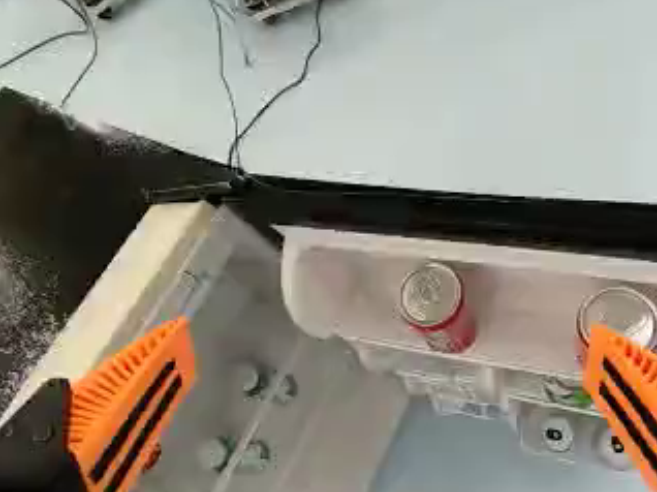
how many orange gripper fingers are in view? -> two
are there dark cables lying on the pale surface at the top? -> yes, a few thin dark cables are lying on it.
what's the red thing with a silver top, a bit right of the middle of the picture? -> it's a drink can.
Which of the surface at (298, 32) and the surface at (550, 209) is the camera farther from? -> The surface at (298, 32)
How much further from the lens than the surface at (234, 191) is the surface at (631, 151)? [millimeters] -> 678 mm
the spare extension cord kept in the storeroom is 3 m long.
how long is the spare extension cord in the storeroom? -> the spare extension cord is 3 m long.
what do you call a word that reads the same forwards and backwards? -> it's called a palindrome.
Please determine how far apart the surface at (298, 32) and the fridge door at (583, 228) are. [millimeters] -> 1658 mm
